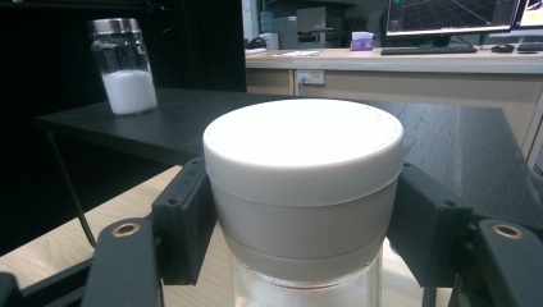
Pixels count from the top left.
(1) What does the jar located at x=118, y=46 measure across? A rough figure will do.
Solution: 5 cm
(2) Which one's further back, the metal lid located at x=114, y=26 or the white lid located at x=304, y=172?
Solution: The metal lid
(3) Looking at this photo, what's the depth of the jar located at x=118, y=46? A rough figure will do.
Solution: 29 cm
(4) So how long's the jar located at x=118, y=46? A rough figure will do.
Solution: 10 cm
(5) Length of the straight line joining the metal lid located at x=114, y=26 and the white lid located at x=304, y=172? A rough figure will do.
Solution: 31 cm
